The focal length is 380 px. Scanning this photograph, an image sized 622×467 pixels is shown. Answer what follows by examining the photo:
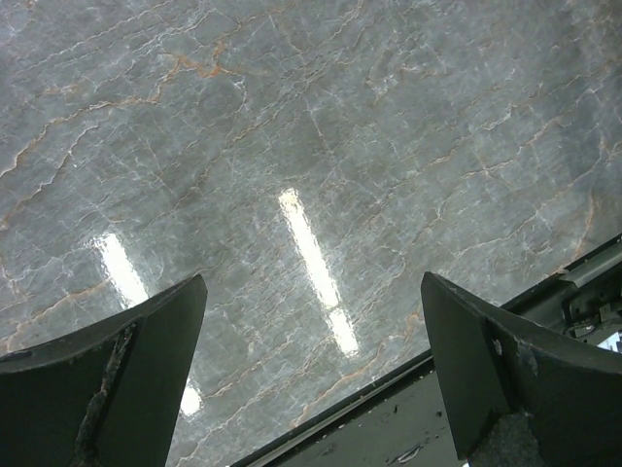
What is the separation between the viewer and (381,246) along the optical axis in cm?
34.2

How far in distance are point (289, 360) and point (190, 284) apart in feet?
0.69

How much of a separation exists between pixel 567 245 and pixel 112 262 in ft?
1.47

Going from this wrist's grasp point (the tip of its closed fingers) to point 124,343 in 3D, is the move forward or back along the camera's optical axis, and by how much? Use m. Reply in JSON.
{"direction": "back", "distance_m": 0.062}

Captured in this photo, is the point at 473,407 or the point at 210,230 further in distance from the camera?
the point at 210,230

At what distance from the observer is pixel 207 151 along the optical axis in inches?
11.32

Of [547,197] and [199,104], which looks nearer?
[199,104]

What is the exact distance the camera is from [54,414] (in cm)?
6.5

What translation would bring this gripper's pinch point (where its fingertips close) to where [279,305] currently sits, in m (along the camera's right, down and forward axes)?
(-0.029, 0.040, 0.167)

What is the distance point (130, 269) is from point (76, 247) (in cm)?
3.9

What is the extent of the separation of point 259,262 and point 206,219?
0.175 ft

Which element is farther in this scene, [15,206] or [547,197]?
[547,197]

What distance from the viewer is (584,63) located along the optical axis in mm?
404

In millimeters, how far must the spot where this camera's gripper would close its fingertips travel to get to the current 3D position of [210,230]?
166

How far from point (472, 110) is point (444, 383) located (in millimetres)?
311

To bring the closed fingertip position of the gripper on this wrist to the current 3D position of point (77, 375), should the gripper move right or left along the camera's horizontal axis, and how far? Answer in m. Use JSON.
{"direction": "left", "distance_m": 0.043}

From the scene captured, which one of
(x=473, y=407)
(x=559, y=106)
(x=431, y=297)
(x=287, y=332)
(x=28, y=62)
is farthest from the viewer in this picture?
(x=559, y=106)

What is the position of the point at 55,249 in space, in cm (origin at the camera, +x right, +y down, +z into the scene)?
(-18.0, 1.0, 26.1)

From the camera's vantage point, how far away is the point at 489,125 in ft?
1.21

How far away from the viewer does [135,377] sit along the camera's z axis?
3.63 inches

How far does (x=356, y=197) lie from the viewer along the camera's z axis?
1.084 feet

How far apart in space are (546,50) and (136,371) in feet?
1.52

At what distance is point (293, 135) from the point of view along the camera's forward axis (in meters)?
0.31

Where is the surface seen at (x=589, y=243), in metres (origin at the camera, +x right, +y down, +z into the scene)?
(0.311, 0.010, 0.429)

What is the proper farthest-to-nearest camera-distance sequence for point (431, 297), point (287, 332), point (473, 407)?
point (287, 332) → point (431, 297) → point (473, 407)

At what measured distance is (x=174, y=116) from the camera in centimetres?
27.8

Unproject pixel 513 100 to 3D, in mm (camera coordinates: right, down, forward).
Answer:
(197, -134, 377)
